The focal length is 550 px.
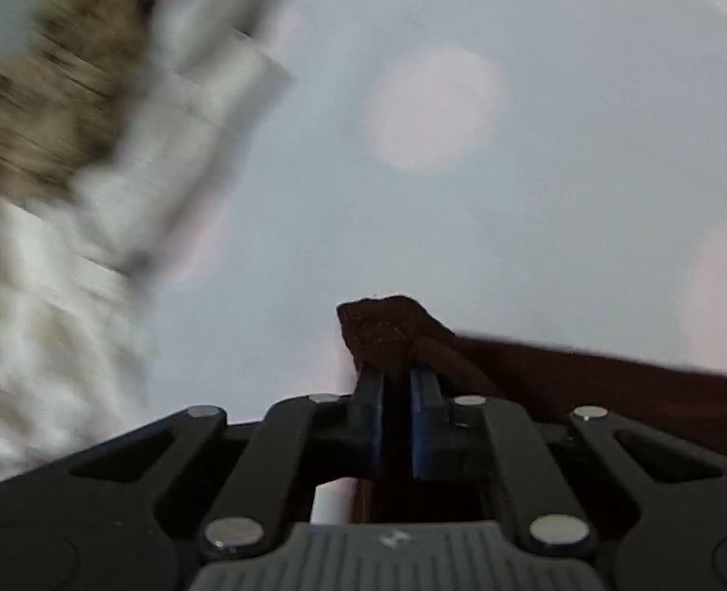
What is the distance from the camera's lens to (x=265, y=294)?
0.963ft

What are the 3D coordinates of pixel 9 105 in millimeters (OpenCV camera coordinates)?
(-305, -152, 382)

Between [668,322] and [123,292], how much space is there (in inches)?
13.27

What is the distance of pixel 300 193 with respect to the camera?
298mm

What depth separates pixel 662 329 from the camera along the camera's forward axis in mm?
166

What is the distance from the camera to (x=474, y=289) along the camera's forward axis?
217 millimetres

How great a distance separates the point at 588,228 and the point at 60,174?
349mm

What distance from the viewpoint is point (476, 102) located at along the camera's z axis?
240 mm

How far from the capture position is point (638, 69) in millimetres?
192

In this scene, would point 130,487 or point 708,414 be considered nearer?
point 130,487

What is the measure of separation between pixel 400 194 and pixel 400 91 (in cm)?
6.1

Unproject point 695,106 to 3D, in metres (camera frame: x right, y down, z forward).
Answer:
(0.125, -0.069, 0.173)

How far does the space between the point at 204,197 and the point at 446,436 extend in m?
0.301

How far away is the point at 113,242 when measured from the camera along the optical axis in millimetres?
353

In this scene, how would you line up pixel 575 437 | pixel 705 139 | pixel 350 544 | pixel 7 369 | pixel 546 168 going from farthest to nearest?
pixel 7 369, pixel 546 168, pixel 705 139, pixel 575 437, pixel 350 544

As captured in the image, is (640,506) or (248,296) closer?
(640,506)

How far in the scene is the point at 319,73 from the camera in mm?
321

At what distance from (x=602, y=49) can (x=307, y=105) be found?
17.8cm

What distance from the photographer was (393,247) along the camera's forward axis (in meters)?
0.247

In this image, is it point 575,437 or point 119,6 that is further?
point 119,6

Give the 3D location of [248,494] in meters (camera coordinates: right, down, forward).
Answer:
(-0.015, 0.026, 0.068)

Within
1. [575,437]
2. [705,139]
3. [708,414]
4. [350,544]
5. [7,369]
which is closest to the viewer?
[350,544]

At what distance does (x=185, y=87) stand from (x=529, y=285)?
0.927 feet
